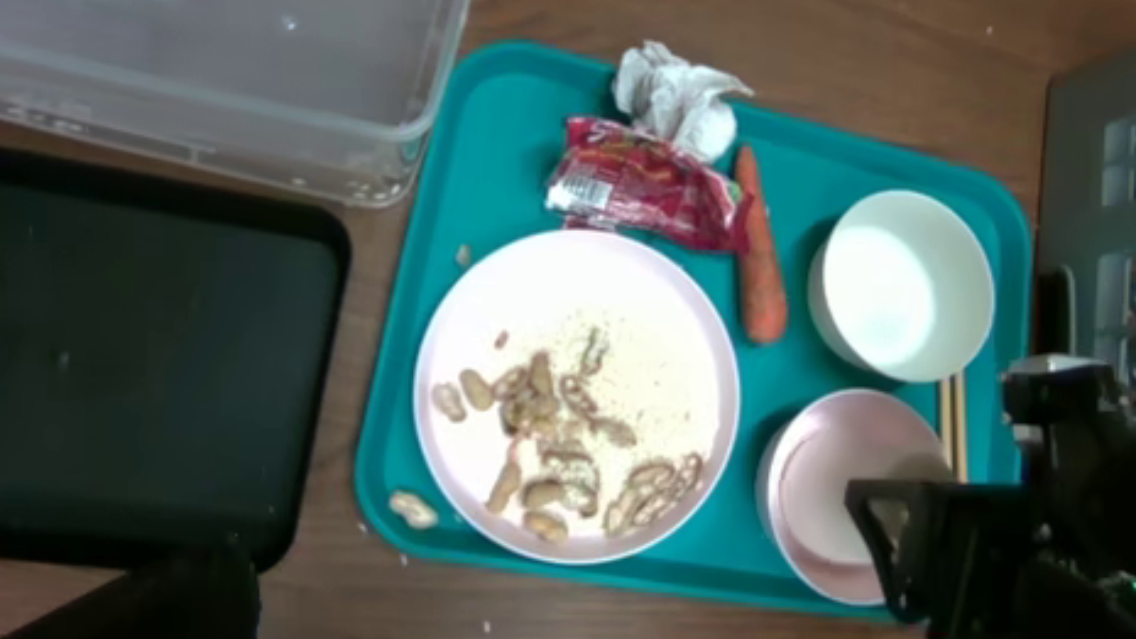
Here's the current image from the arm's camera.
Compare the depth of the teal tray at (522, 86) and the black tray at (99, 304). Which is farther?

the teal tray

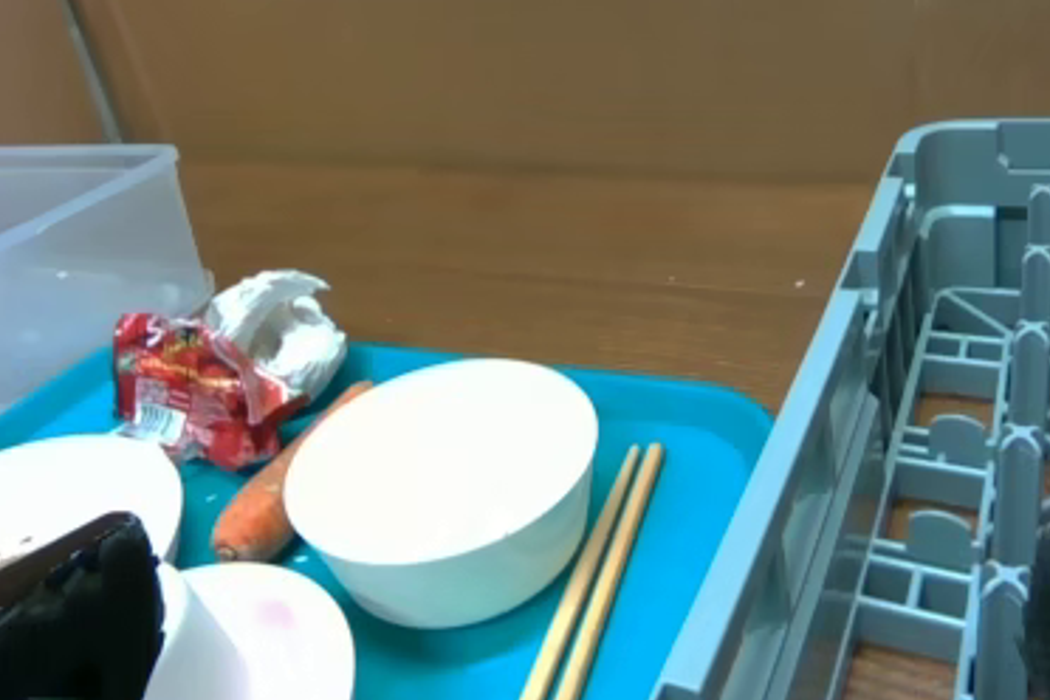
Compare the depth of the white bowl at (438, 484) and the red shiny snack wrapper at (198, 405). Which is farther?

the red shiny snack wrapper

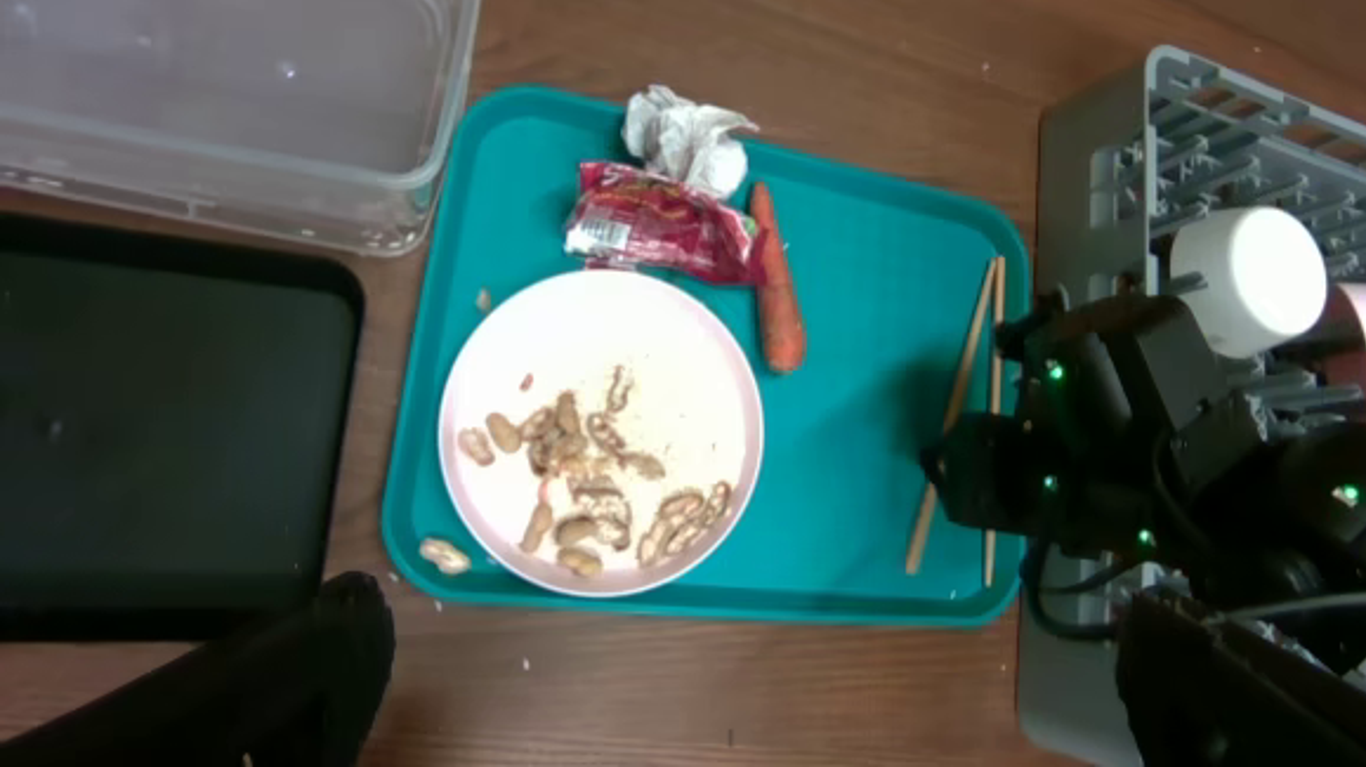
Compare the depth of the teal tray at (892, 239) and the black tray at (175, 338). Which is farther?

the teal tray

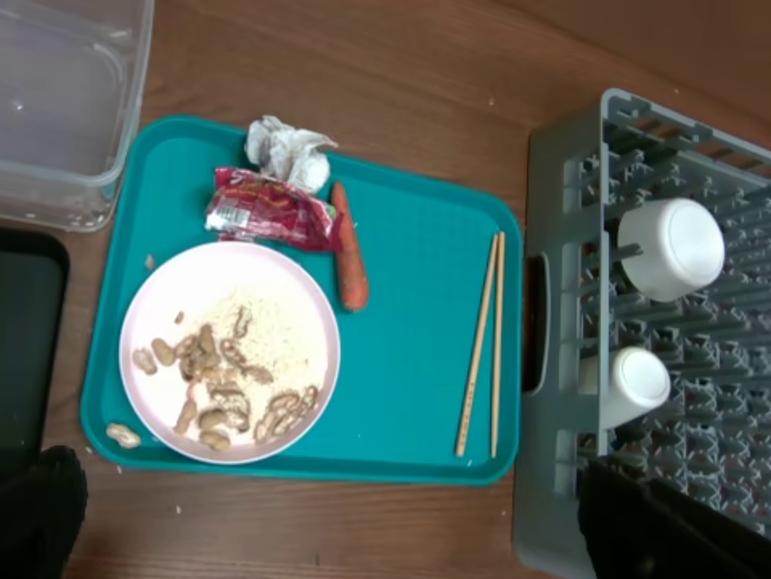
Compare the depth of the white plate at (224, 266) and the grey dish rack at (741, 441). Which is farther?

the grey dish rack

